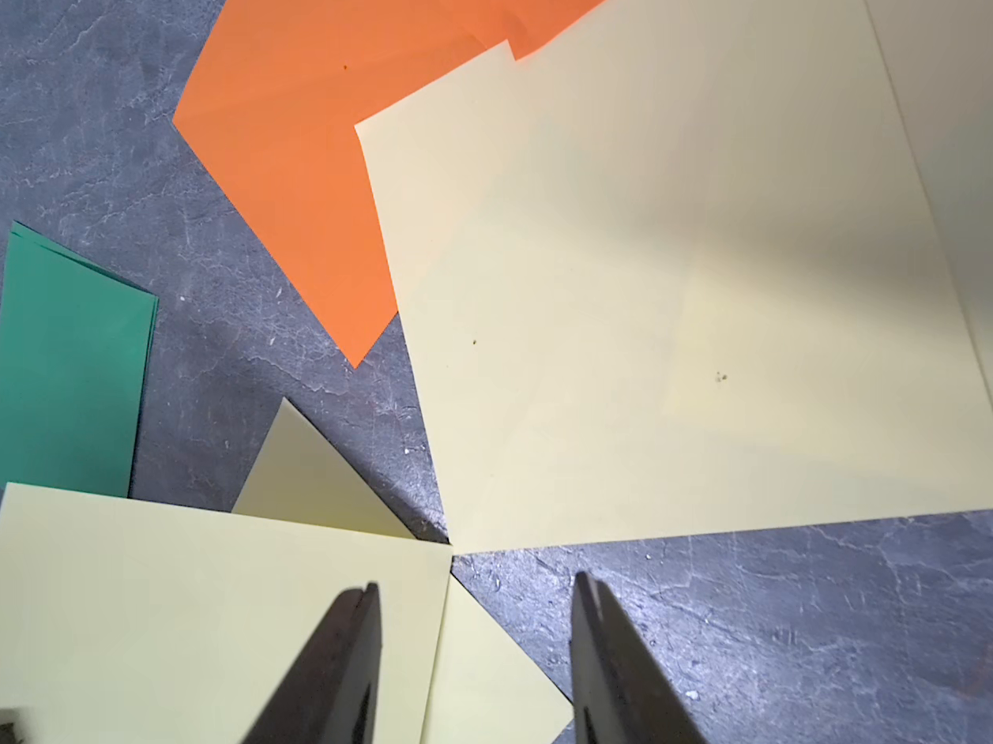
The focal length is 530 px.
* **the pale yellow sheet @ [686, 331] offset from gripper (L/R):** 77 millimeters right
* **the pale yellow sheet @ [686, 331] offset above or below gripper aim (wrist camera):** 3 millimeters up
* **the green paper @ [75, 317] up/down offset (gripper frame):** 70 millimeters down
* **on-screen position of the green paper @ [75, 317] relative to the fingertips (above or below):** above
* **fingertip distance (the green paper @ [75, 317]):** 394 millimeters
